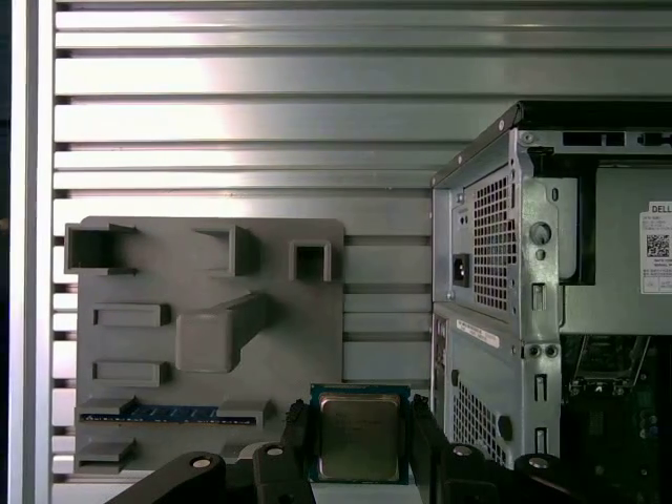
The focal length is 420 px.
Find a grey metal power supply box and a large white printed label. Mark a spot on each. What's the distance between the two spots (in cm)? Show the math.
Grey metal power supply box: pixel (551, 214), depth ≈ 17.4 cm
Large white printed label: pixel (654, 221), depth ≈ 18.7 cm
Difference across the image ≈ 5.4 cm
Depth difference = 18.7 - 17.4 = 1.3 cm
Straight-line distance = √(difference across the image² + depth difference²) = √(5.4² + 1.3²) = 5.6 cm
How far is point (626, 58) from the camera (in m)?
0.346
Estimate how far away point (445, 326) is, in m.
0.289
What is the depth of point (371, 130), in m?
0.345
